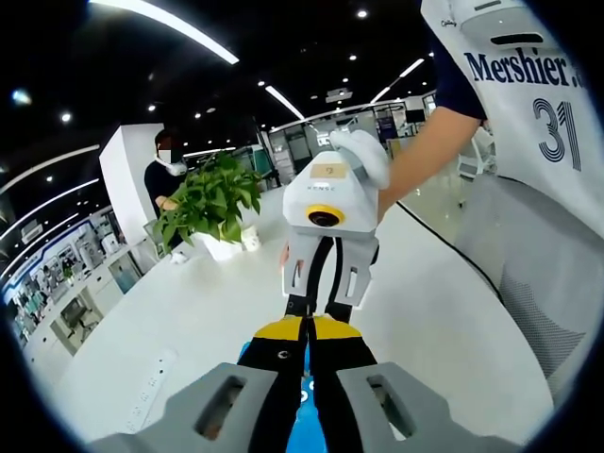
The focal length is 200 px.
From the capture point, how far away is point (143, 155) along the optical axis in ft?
7.12

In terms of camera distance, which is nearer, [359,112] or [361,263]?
[361,263]

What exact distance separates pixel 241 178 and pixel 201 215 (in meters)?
0.16

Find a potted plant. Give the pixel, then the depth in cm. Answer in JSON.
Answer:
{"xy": [212, 203], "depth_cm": 49.3}

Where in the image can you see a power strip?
(151, 388)

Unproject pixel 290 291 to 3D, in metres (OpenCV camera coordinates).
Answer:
(-0.014, 0.059, 0.181)

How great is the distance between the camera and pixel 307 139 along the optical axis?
4998 millimetres

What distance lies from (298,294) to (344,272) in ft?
0.16

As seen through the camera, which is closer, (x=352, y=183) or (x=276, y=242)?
(x=352, y=183)

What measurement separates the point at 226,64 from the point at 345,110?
11.535 feet

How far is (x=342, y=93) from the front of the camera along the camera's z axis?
426.4 centimetres

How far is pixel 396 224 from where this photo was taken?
1.696 feet

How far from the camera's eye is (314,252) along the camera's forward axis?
191 millimetres

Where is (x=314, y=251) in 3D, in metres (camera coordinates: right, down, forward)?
(0.009, 0.023, 0.191)

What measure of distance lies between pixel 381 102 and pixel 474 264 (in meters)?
5.86

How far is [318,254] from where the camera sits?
0.639ft

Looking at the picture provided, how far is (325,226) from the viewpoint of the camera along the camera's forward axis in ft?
0.54

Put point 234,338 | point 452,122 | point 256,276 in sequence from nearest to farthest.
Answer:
point 452,122
point 234,338
point 256,276

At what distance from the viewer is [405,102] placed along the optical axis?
4.38 meters
